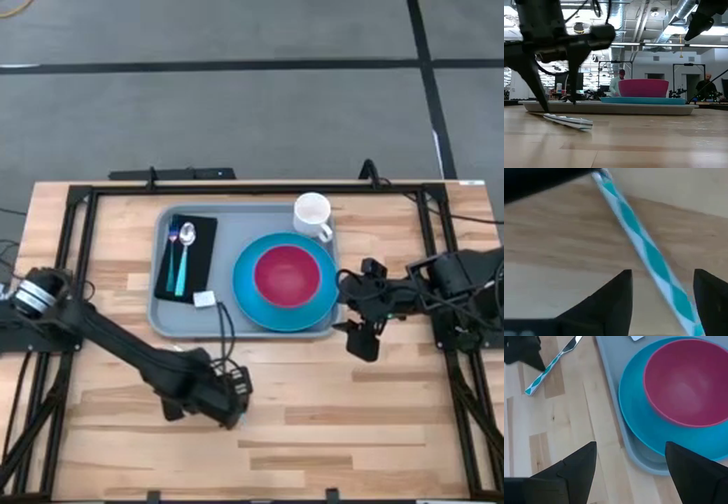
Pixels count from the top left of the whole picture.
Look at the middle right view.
How far in front of the tool tip does the teal-and-white handle @ x=644, y=250 sit along the gripper's pointing direction, ignoring sideways offset?
Answer: 0.6 inches.
how far sideways is the teal-and-white handle @ x=644, y=250 from the tool tip
Answer: 0.4 inches left.
how far up or down should you move the gripper, in its own frame, to line up on the teal-and-white handle @ x=644, y=250?
Answer: 0.4 inches up.
